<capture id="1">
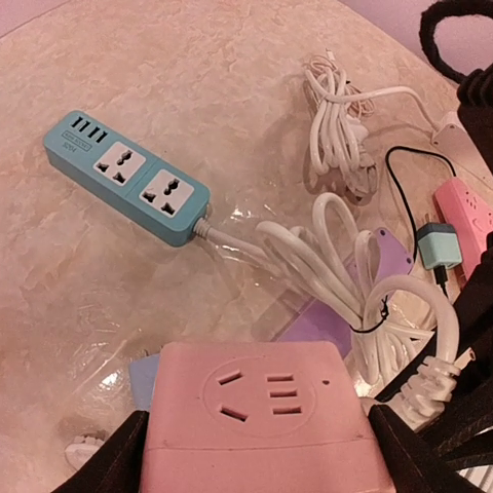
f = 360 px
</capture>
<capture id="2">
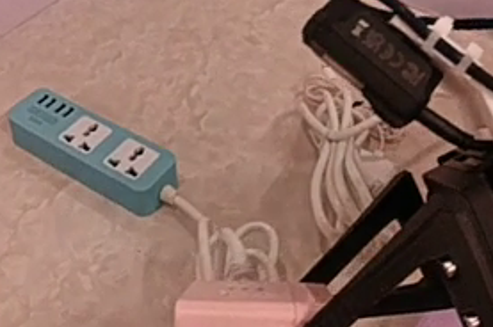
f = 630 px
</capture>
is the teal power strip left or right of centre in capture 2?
left
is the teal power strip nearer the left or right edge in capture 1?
left
